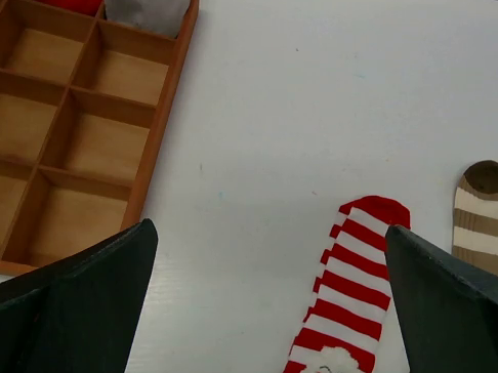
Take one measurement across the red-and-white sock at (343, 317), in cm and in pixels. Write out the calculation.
Actual size ≈ 7.4 cm
Endpoints: (311, 306), (380, 330)
Size in pixels = √((380 - 311)² + (330 - 306)²) = 73 px
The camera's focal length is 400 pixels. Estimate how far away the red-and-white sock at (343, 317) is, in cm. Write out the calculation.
Depth = focal length × actual size / size in pixels = 400 × 7.4 / 73 = 40.5 cm
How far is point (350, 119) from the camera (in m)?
0.498
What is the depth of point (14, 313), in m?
0.073
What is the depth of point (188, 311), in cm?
37.6
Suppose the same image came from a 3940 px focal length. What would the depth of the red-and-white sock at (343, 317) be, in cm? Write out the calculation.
Depth = focal length × actual size / size in pixels = 3940 × 7.4 / 73 = 399.4 cm
